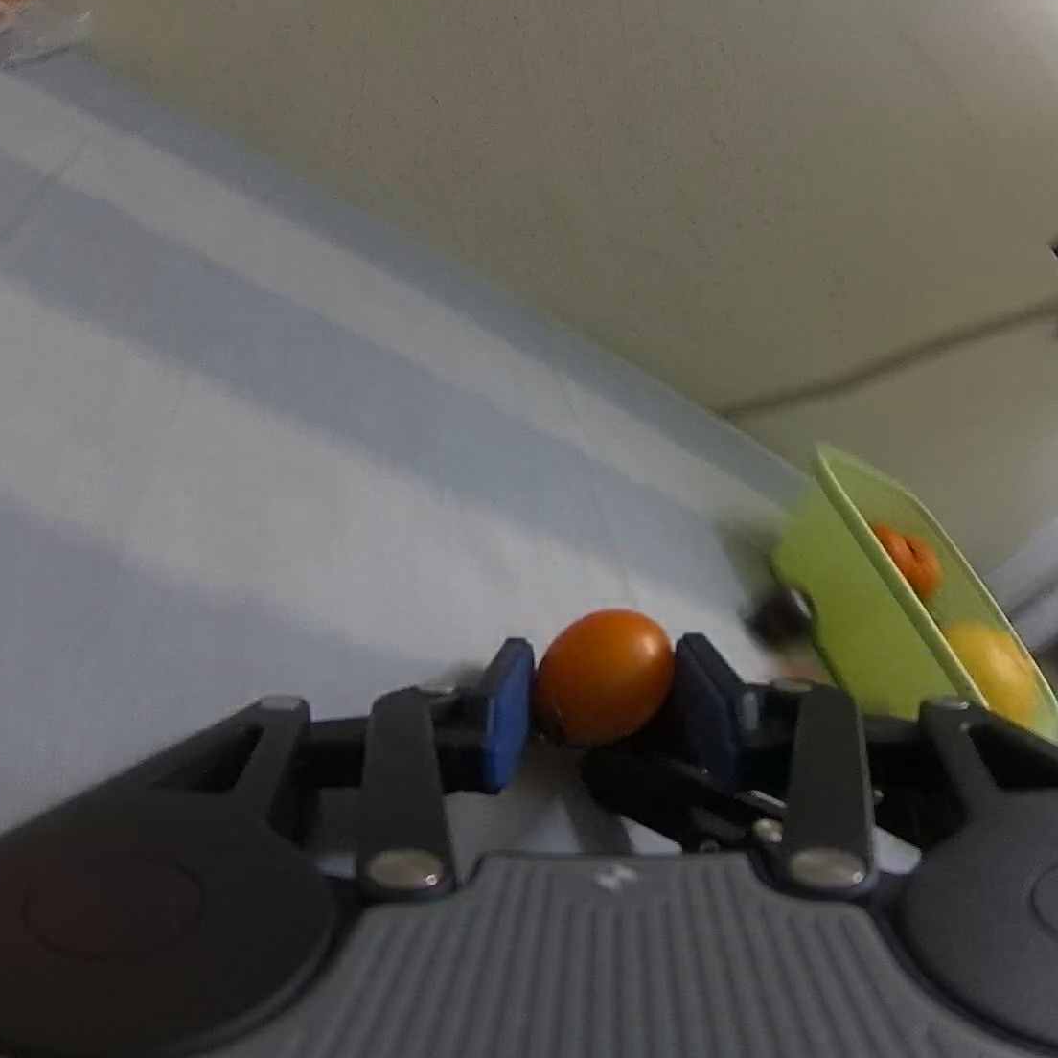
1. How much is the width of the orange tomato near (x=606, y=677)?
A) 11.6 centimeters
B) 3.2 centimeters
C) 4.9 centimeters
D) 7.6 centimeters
B) 3.2 centimeters
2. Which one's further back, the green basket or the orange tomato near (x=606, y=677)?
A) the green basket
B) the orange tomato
A) the green basket
